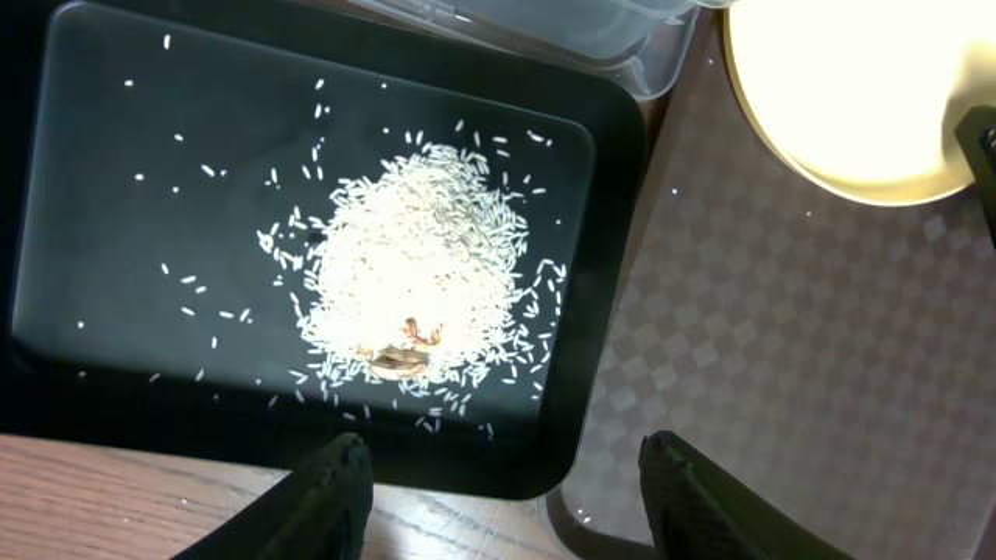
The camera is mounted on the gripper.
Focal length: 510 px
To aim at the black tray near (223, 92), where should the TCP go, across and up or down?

left 0.123 m; up 0.050 m

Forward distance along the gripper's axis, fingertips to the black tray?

0.165 m

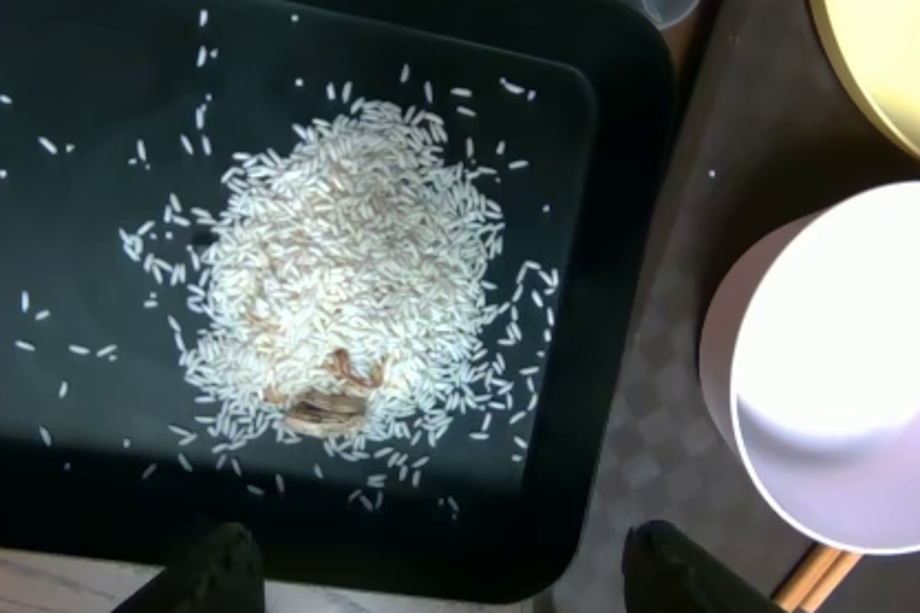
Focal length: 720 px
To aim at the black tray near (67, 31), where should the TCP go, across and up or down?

left 0.115 m; up 0.052 m

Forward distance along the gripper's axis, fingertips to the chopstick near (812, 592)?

0.131 m

